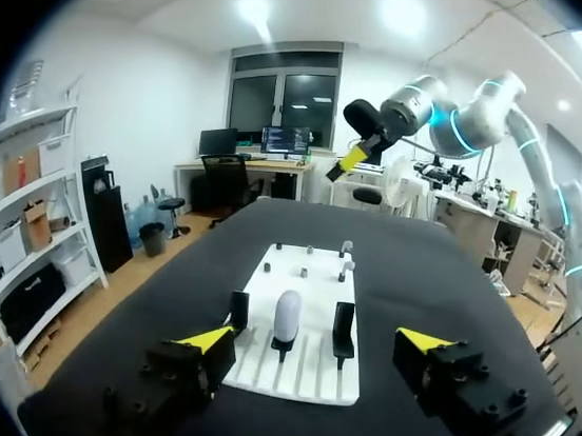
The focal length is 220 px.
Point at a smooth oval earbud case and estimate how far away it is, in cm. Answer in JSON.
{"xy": [285, 316], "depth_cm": 20.3}
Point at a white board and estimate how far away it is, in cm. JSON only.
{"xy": [306, 363], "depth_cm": 20.4}
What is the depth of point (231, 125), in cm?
279.8
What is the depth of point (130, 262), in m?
1.546
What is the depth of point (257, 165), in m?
2.100
